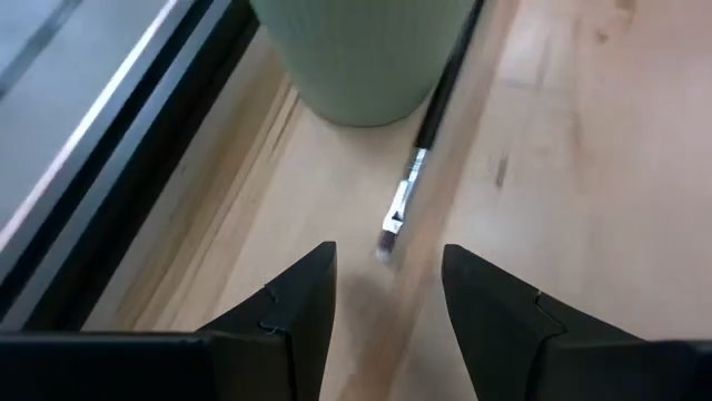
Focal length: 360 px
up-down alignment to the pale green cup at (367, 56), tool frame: Up: 6 centimeters
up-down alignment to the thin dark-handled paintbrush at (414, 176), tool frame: Up: 2 centimeters
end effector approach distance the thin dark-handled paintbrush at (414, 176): 2 centimeters
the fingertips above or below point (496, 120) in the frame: Below
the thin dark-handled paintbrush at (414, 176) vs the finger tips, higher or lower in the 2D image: Higher
